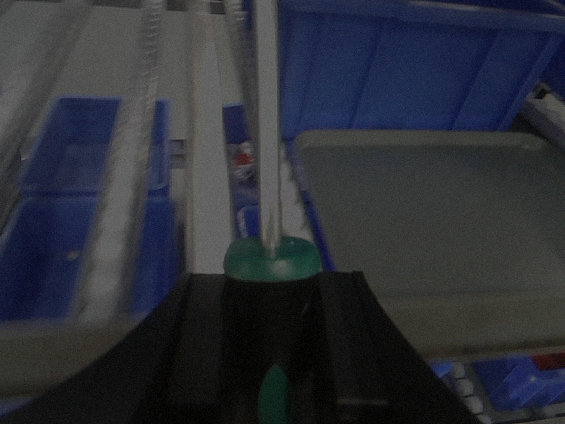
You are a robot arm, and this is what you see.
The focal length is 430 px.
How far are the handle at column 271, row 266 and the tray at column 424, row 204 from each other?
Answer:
It's about 15.6 in.
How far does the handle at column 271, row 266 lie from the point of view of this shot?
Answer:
4.0 in from the camera.
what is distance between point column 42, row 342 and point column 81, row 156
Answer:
Roughly 44.1 in.
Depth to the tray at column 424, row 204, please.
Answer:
Maybe 18.3 in.
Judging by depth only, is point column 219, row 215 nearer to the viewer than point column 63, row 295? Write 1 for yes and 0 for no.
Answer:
1
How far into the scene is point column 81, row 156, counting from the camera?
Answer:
Maybe 51.7 in.
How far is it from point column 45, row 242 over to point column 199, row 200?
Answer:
Around 27.8 in.
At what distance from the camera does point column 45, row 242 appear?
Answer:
Approximately 37.6 in.
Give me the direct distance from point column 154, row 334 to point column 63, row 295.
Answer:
37.6 in
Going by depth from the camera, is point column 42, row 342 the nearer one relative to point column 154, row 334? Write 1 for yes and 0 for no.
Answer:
0
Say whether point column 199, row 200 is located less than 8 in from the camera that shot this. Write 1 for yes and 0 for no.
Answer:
0
